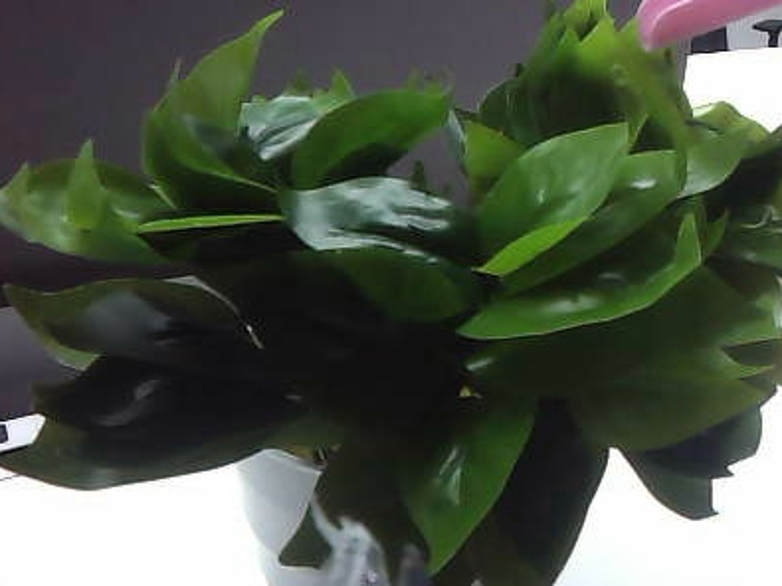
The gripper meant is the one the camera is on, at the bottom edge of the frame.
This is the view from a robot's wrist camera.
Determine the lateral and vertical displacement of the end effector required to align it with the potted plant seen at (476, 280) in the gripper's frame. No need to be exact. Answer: Right: 0.01 metres; down: 0.06 metres.
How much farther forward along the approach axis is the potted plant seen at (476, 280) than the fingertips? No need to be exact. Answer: Approximately 0.15 metres.
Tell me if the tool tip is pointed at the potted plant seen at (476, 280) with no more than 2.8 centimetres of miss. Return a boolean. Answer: false
